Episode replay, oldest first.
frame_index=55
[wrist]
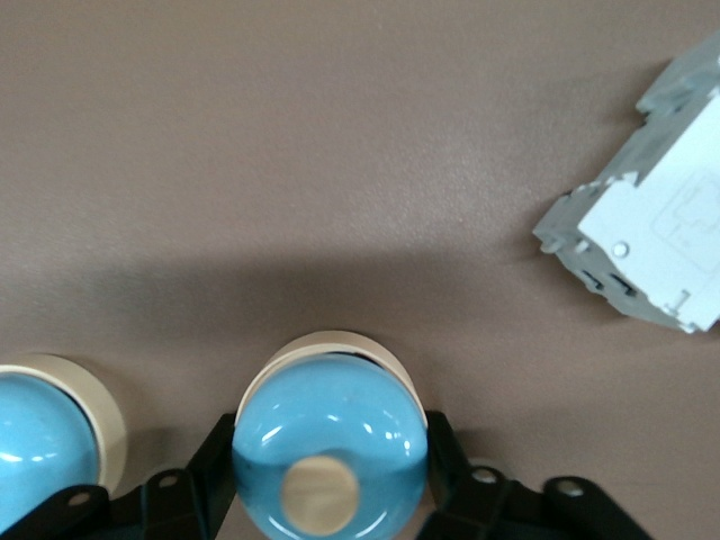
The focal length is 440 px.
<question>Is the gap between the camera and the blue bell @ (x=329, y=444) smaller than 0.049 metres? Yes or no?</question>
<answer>No</answer>
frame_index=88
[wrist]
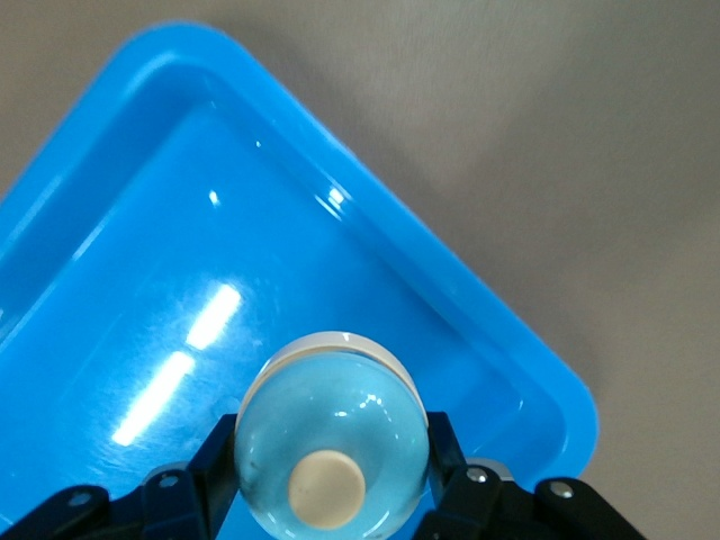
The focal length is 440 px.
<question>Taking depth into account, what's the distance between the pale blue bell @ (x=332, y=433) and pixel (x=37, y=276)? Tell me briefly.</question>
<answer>Roughly 0.166 metres in a straight line.</answer>
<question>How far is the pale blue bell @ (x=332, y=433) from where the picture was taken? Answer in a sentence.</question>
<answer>I'd say 0.119 metres.</answer>
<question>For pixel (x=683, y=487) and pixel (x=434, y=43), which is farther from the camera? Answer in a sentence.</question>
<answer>That would be pixel (x=683, y=487).</answer>
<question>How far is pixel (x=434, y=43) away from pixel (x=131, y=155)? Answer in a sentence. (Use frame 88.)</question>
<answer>It's about 0.141 metres.</answer>
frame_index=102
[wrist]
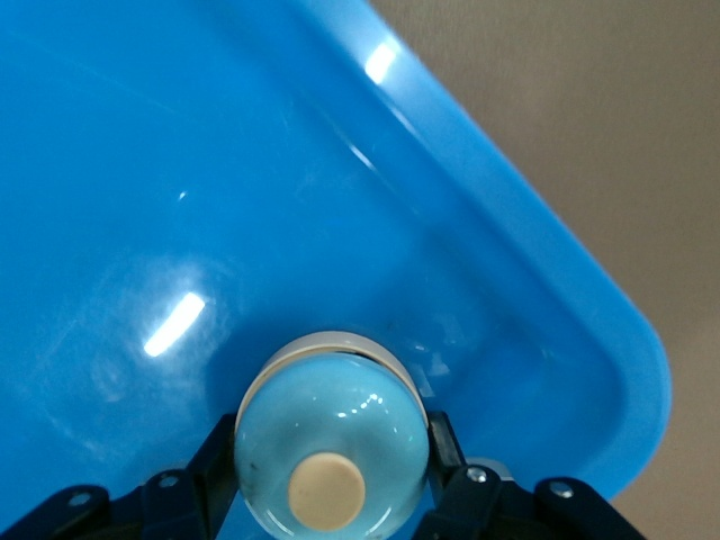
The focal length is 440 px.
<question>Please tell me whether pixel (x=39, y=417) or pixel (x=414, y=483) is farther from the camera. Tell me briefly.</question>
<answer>pixel (x=39, y=417)</answer>
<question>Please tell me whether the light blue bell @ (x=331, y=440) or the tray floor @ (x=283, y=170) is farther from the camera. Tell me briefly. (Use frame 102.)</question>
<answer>Probably the tray floor.</answer>
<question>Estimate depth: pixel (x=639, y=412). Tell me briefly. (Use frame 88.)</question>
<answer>About 0.226 metres from the camera.</answer>
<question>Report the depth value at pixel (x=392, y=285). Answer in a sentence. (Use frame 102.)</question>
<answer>Pixel (x=392, y=285) sits about 0.148 metres away.</answer>
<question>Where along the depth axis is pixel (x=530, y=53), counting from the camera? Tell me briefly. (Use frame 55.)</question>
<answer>Roughly 0.138 metres.</answer>
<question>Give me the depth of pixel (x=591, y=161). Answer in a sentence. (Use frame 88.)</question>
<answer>The camera is 0.201 metres from pixel (x=591, y=161).</answer>
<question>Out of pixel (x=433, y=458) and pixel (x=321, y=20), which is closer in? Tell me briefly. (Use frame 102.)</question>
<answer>Pixel (x=321, y=20), I think.</answer>
